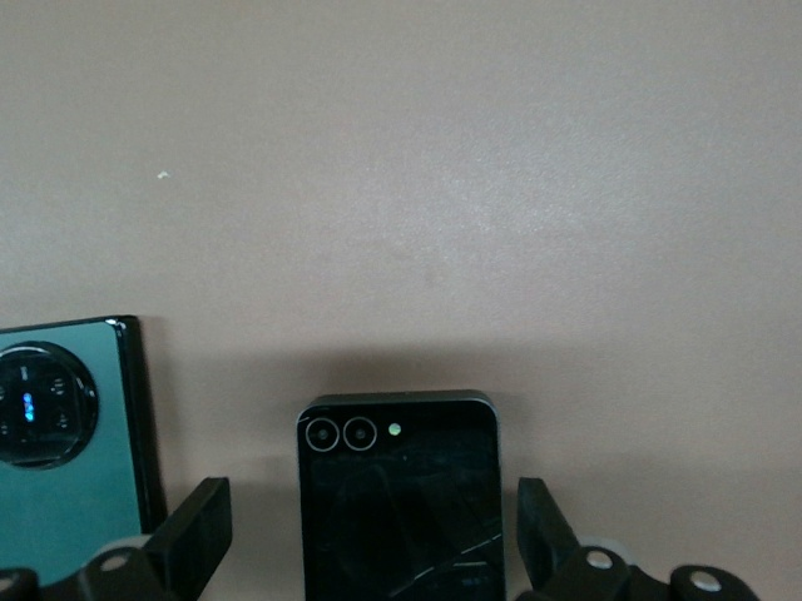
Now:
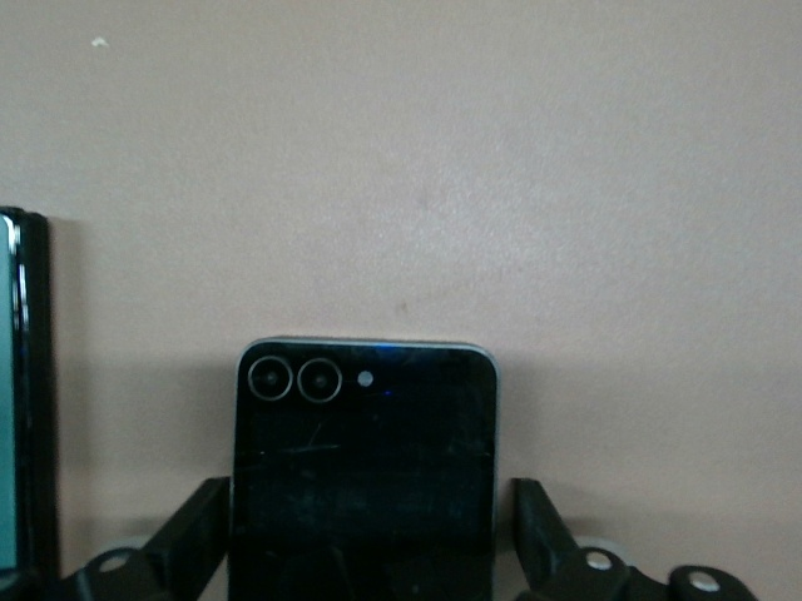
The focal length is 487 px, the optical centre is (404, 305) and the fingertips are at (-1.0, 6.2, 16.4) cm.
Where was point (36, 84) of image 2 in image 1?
[121, 213]
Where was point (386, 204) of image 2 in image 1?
[399, 284]
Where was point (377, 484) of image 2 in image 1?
[410, 506]
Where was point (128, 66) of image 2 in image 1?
[186, 192]
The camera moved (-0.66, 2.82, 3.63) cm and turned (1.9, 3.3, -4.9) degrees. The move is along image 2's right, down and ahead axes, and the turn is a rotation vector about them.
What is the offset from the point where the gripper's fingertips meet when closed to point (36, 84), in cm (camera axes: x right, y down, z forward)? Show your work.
Same point in image 1: (121, 213)
Lens distortion: small
With the camera's turn undone = (121, 213) rotated by (-1.9, -3.3, 4.9) degrees = (93, 201)
Disparity in y = 201 − 84 = 117 px
Pixels from centre = 201 − 305 = -104 px
Depth = (focal length × move down − pixels from centre × move ahead) ÷ disparity = (487 × 2.82 − (-104) × 3.63) ÷ 117 = (1373.34 − (-377.52)) ÷ 117 = 1750.86 ÷ 117 = 15.0 cm
Right of the camera = (x − centre x) × depth ÷ focal length = (36 − 404) × 15.0 ÷ 487 = -11.3 cm
Down from the camera = (y − centre y) × depth ÷ focal length = (84 − 305) × 15.0 ÷ 487 = -6.8 cm
Offset = (right, down, depth) − fingertips = (-11.3, -6.8, 15.0) − (-1.0, 6.2, 16.4) = (-10.3, -13.0, -1.4) cm
Would the fingertips close on that exact spot? no
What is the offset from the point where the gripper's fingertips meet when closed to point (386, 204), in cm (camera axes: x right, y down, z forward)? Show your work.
Same point in image 1: (399, 284)
Lens distortion: small
With the camera's turn undone = (399, 284) rotated by (-1.9, -3.3, 4.9) degrees = (372, 299)
Disparity in y = 299 − 204 = 95 px
Pixels from centre = 299 − 305 = -6 px
Depth = (focal length × move down − pixels from centre × move ahead) ÷ disparity = (487 × 2.82 − (-6) × 3.63) ÷ 95 = (1373.34 − (-21.78)) ÷ 95 = 1395.12 ÷ 95 = 14.7 cm
Right of the camera = (x − centre x) × depth ÷ focal length = (386 − 404) × 14.7 ÷ 487 = -0.5 cm
Down from the camera = (y − centre y) × depth ÷ focal length = (204 − 305) × 14.7 ÷ 487 = -3.0 cm
Offset = (right, down, depth) − fingertips = (-0.5, -3.0, 14.7) − (-1.0, 6.2, 16.4) = (0.5, -9.2, -1.7) cm
Would the fingertips close on that exact spot? no
